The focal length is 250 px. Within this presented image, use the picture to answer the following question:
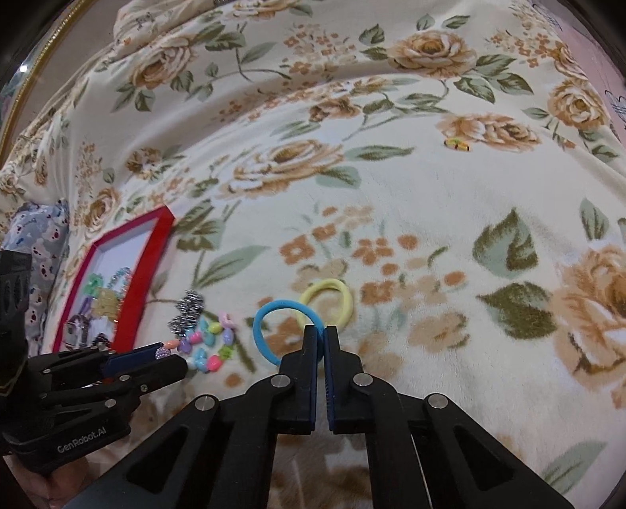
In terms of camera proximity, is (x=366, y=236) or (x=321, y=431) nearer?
(x=321, y=431)

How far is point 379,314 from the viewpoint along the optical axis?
135mm

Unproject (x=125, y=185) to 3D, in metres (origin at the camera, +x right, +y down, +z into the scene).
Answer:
(-0.464, -0.178, 0.458)

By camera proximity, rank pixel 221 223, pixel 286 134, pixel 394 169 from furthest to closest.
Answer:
pixel 286 134, pixel 221 223, pixel 394 169

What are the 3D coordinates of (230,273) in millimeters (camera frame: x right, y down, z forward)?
(-71, 15, 202)

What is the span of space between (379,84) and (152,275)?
478 millimetres

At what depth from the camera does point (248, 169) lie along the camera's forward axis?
0.996 feet

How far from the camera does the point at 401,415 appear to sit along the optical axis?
5.8 cm

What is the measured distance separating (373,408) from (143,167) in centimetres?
63.3

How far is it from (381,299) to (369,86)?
41.6 cm

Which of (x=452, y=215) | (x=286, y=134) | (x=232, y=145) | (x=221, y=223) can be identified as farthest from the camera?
(x=232, y=145)

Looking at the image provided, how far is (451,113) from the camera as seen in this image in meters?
0.270

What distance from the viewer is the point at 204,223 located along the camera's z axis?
0.271 m

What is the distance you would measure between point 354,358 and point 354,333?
40 mm

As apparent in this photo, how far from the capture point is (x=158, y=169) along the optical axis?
455mm

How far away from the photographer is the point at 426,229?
164mm

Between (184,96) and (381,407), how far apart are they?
0.595 metres

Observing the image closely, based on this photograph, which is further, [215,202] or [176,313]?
[215,202]

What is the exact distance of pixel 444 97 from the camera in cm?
30.6

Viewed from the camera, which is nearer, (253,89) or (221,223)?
(221,223)

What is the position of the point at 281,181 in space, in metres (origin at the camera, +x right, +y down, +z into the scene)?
(-0.035, -0.080, 0.259)

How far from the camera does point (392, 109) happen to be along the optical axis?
310 mm

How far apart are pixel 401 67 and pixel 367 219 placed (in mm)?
411
